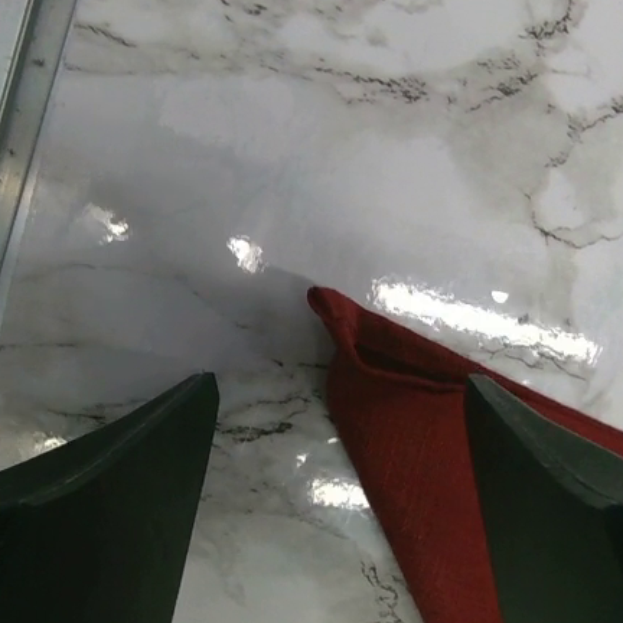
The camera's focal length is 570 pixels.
My fingers vs the dark red napkin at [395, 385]: how far apart, left to right (meters)?
Right 0.016 m.
What's the depth to the dark red napkin?
(1) 0.164 m (2) 0.569 m (3) 0.306 m
(1) 0.164 m
